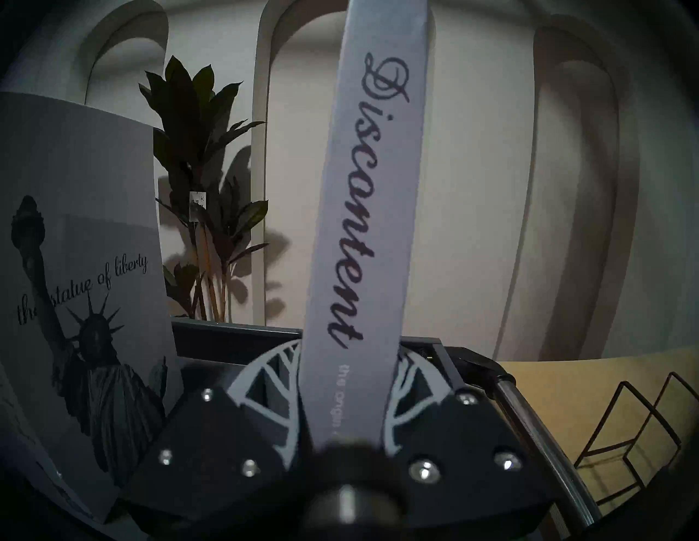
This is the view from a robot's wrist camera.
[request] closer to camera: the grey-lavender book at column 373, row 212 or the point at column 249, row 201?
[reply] grey-lavender book at column 373, row 212
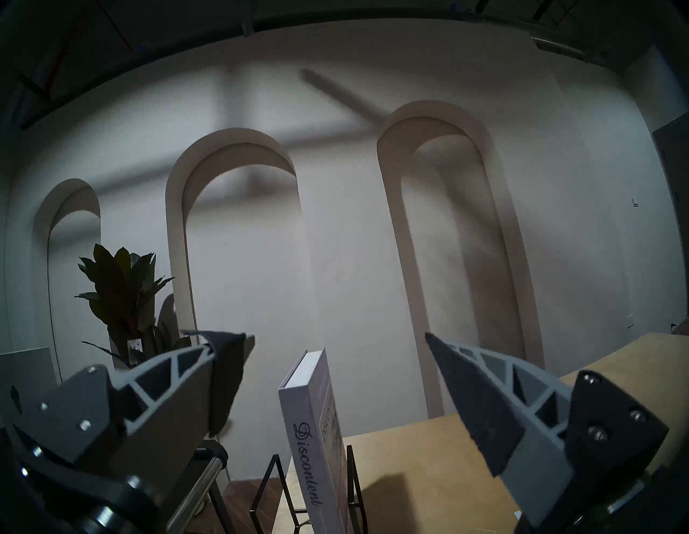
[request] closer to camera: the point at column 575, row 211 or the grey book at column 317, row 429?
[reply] grey book at column 317, row 429
